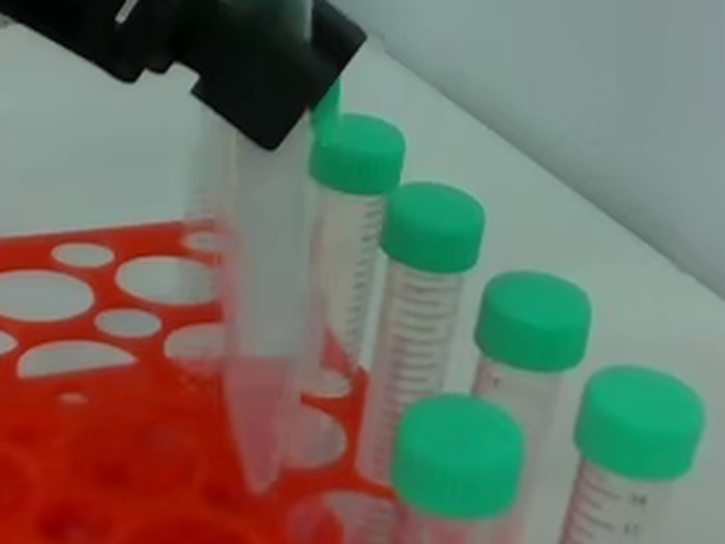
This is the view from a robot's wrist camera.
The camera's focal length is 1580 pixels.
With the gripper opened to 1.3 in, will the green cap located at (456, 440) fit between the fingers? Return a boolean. true
